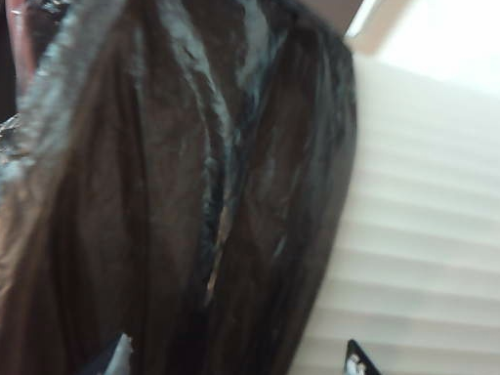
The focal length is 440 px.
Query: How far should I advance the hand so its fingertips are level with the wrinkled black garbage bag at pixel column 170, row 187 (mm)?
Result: 45 millimeters
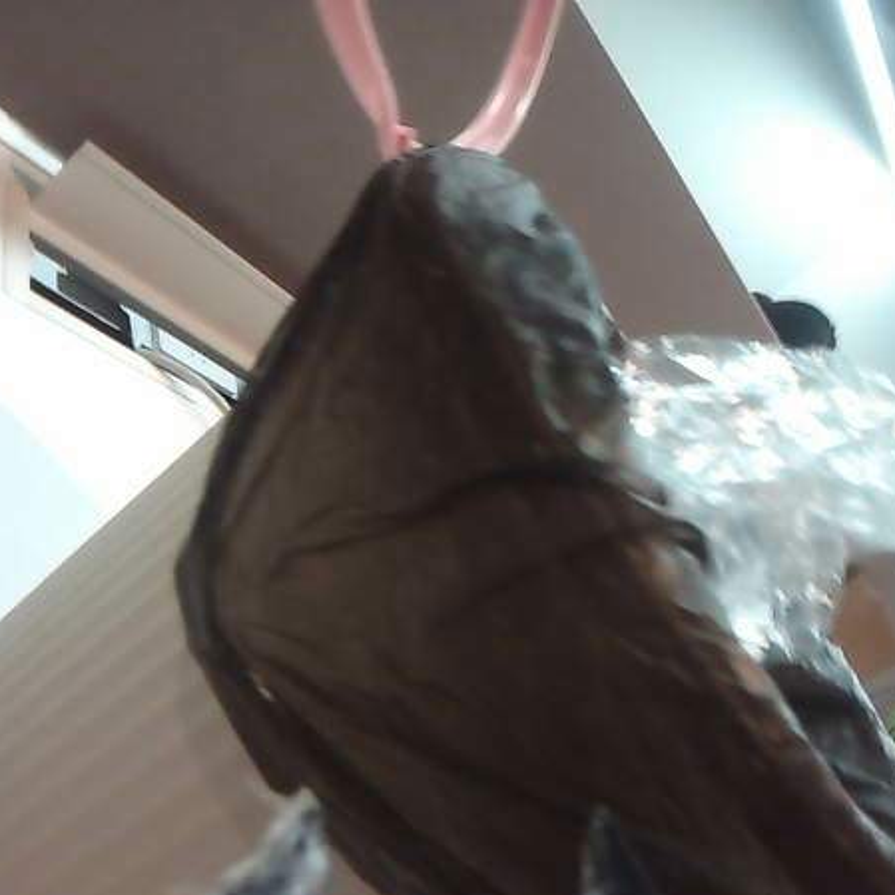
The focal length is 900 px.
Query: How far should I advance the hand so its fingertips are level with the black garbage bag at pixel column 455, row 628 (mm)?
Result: 64 millimeters
